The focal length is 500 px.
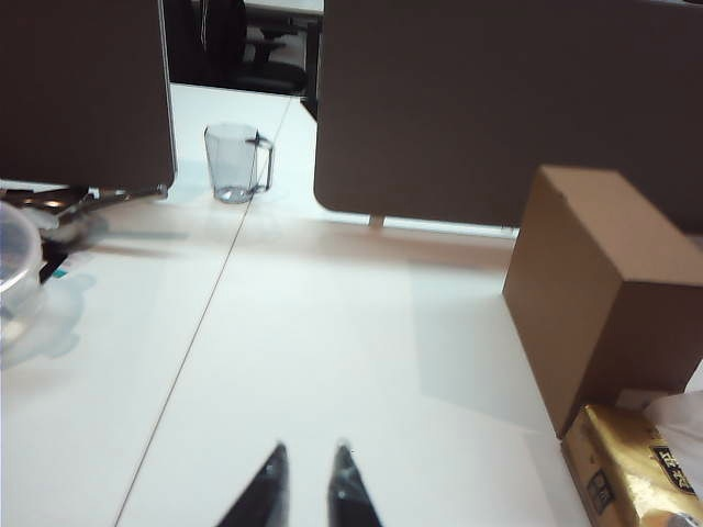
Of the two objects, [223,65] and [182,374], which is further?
[223,65]

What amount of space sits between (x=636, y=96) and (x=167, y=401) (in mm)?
666

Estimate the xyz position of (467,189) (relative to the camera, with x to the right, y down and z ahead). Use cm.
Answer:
(15.6, -11.0, 72.9)

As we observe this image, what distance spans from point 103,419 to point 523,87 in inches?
23.75

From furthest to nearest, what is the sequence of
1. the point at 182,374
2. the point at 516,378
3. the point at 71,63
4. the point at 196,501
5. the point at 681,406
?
1. the point at 71,63
2. the point at 516,378
3. the point at 182,374
4. the point at 681,406
5. the point at 196,501

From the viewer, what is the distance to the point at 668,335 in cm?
39.3

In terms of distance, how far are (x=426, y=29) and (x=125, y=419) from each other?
53.7 centimetres

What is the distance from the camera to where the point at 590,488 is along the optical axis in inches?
15.45

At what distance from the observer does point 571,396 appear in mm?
438

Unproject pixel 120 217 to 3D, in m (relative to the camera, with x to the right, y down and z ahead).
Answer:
(-0.342, -0.067, 0.712)

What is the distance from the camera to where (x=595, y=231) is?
0.435 meters

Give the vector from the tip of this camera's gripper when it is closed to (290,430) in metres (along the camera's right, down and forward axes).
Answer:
(-0.051, 0.106, 0.336)

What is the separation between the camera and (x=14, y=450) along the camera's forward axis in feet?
1.263

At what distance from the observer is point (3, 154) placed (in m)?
0.682

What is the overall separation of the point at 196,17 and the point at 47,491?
2574mm

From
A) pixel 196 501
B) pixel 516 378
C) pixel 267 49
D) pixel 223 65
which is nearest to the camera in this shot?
pixel 196 501

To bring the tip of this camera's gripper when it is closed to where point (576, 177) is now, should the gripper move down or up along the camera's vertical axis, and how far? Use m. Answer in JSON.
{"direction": "up", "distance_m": 0.133}

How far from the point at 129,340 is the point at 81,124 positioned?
0.332 meters

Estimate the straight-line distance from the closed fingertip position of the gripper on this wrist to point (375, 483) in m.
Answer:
0.332

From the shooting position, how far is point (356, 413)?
457mm

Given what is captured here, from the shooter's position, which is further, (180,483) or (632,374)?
(632,374)

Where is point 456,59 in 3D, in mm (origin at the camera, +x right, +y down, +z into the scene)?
(120, -259, 631)

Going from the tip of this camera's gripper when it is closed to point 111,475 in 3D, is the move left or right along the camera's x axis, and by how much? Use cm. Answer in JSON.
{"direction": "left", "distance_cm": 17.9}

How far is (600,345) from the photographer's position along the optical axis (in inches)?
15.83

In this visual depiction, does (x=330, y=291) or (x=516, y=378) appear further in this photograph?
(x=330, y=291)

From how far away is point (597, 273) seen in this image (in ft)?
1.345

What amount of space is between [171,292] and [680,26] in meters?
0.692
